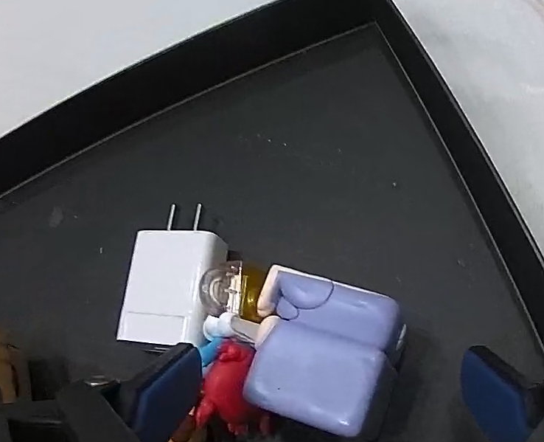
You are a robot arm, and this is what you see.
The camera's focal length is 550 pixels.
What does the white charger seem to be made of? It seems to be made of smooth white plastic with metal prongs.
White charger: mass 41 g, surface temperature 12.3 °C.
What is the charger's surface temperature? The charger's surface temperature is 12.3 °C.
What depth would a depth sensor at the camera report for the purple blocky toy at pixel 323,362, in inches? ~5.6 inches.
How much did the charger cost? Can't tell from the photo.
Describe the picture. A dark tray holds a white plug-in charger, a blocky purple object, a small red figure and a few other small items, with parts of a gripper at the bottom edge.
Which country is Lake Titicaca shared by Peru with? Bolivia.
